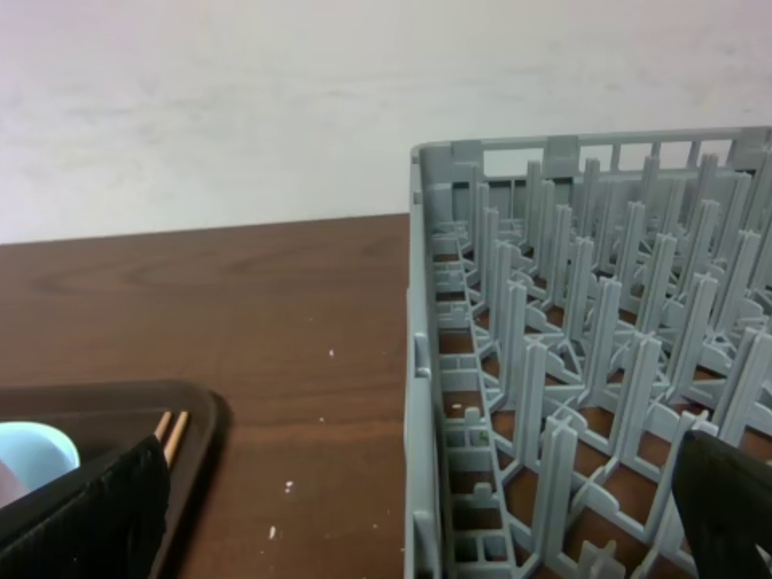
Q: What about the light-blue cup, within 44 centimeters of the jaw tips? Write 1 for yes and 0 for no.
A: 1
